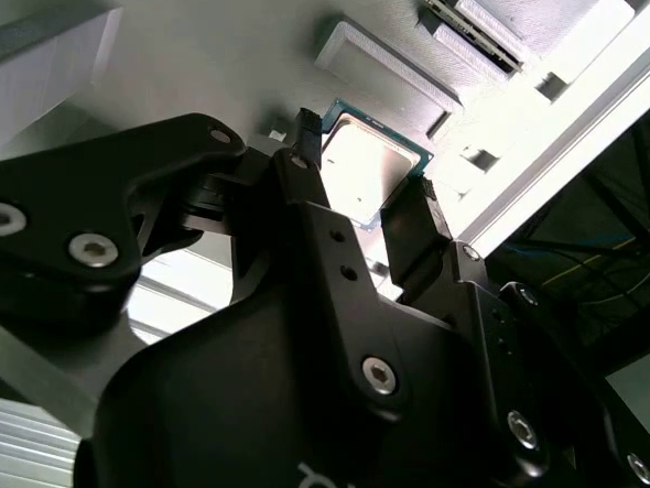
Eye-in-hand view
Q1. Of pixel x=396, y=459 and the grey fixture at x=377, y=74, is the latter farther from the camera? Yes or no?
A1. yes

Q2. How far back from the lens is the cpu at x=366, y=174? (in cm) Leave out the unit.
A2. 15.8

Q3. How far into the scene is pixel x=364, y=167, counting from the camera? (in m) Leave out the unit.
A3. 0.157

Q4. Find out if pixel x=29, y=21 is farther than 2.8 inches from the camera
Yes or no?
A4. yes

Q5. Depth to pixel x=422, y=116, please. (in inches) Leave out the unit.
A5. 6.7

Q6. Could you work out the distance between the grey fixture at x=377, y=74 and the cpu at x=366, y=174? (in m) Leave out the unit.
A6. 0.038

